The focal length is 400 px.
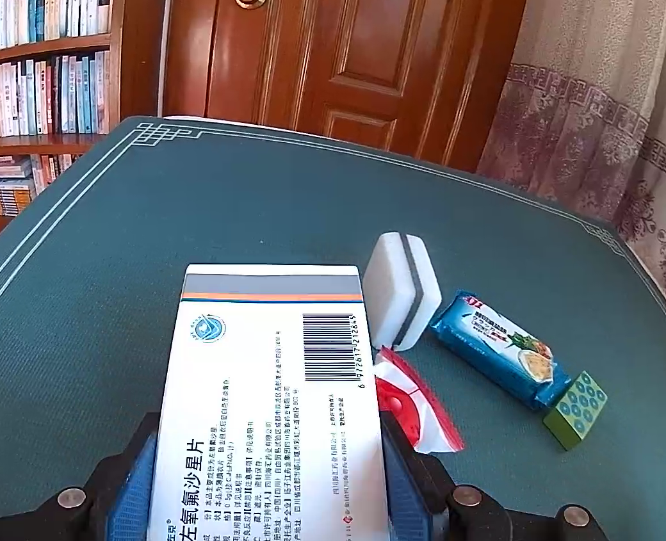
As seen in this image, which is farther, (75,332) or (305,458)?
(75,332)

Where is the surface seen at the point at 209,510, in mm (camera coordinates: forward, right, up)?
(81, -29, -59)

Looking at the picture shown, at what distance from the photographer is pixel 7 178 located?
78.6 cm

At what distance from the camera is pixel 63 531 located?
0.049 meters

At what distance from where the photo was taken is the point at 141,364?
17.8 cm

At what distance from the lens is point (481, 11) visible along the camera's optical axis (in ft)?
2.580

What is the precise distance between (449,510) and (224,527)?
0.054m

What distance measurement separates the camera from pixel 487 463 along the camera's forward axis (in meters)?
0.180

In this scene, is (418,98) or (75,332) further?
(418,98)

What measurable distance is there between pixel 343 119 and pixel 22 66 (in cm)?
82.5

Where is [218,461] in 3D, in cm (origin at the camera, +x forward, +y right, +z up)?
(9.0, -2.9, -4.9)

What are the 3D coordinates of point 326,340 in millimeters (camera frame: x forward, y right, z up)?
(121, -2, -22)

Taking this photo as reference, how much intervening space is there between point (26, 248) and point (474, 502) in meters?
0.298

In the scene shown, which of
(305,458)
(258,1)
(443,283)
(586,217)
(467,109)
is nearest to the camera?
(305,458)

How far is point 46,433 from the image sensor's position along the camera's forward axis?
0.132 meters

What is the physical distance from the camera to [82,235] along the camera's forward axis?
0.244 m

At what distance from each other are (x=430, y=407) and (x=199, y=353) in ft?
0.363

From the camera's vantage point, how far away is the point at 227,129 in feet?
1.496

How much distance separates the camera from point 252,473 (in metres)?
0.090

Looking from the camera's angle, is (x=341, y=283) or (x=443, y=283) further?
(x=443, y=283)

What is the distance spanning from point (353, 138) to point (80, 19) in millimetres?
733

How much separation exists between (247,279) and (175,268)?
0.418ft

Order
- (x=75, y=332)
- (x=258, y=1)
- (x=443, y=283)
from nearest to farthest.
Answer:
(x=75, y=332)
(x=443, y=283)
(x=258, y=1)
